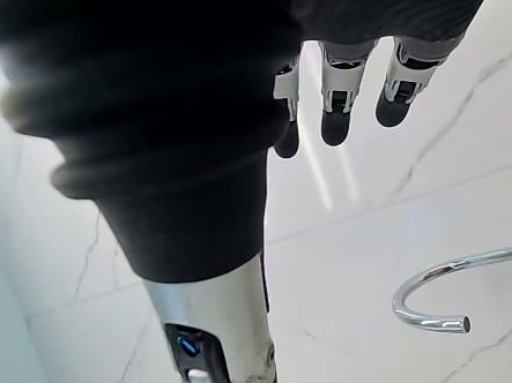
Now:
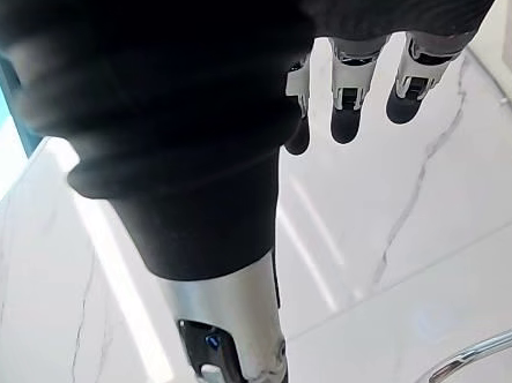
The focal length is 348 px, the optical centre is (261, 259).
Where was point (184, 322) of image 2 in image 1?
on the gripper
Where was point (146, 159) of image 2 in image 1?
on the gripper
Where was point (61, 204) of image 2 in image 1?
hidden
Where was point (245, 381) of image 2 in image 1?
moved
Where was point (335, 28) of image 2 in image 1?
on the gripper
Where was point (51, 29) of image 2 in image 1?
on the gripper
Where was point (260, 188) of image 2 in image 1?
on the gripper
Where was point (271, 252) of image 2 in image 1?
on the gripper
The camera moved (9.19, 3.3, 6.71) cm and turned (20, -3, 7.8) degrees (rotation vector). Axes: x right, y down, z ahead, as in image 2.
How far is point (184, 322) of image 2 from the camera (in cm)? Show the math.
Match in image 1: it moves with the camera, so can't triangulate
Estimated depth ≈ 8.2 cm
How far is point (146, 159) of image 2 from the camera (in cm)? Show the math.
Match in image 1: it moves with the camera, so can't triangulate
Estimated depth ≈ 5.5 cm
